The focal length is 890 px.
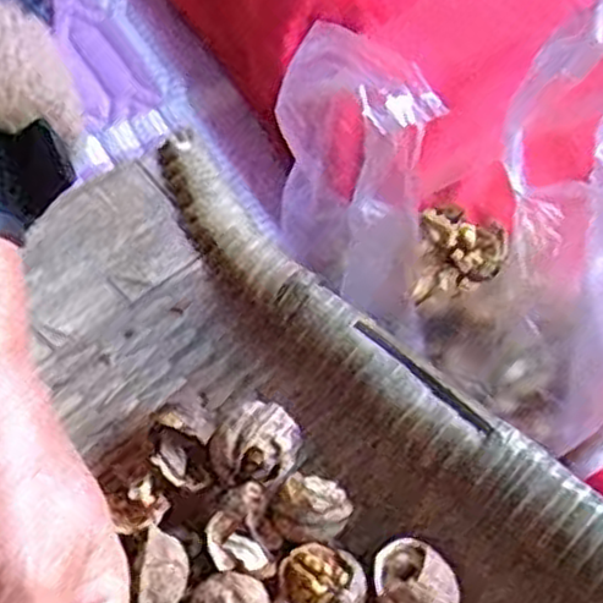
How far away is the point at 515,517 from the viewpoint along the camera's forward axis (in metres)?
0.326

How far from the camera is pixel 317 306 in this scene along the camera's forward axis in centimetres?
35.8

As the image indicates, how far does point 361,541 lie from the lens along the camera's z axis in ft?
1.165

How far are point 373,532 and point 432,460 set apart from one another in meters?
0.041

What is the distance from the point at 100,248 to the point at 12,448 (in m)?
0.127

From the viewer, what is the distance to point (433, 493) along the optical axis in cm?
33.9

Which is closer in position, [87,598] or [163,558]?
[87,598]

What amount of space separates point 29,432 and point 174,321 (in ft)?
0.388

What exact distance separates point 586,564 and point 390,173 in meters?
0.159

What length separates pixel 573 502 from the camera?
0.323 meters

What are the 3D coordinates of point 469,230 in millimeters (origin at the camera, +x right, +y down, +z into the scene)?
(83, -35, 442)

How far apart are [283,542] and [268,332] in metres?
0.084

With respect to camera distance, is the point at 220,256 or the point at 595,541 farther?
the point at 220,256

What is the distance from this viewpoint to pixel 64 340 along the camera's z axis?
1.102 feet

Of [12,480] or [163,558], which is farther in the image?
[163,558]

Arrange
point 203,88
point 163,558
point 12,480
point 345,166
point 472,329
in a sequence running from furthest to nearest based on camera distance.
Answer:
1. point 203,88
2. point 472,329
3. point 345,166
4. point 163,558
5. point 12,480

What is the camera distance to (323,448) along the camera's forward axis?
35.7cm

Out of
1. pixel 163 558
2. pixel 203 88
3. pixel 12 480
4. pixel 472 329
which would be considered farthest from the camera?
pixel 203 88

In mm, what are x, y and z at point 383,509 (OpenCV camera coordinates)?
(33, 83, 350)

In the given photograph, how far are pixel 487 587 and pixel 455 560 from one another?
0.016 m

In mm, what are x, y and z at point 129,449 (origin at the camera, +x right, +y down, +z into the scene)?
(-66, 57, 341)

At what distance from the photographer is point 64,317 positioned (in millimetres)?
340

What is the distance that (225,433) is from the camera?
12.88 inches
